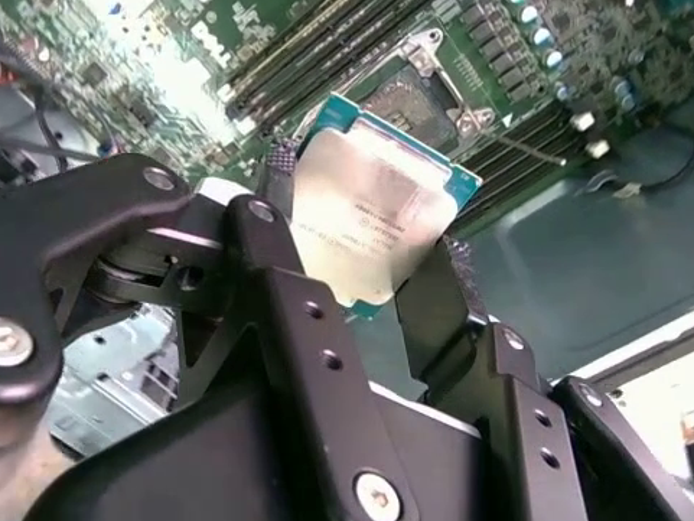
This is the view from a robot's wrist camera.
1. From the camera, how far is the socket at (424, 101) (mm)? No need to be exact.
about 328 mm
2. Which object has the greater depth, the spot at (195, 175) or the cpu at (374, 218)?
the spot at (195, 175)
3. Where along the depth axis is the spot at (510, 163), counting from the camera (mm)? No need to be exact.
about 351 mm
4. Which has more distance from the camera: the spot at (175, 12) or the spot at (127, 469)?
the spot at (175, 12)
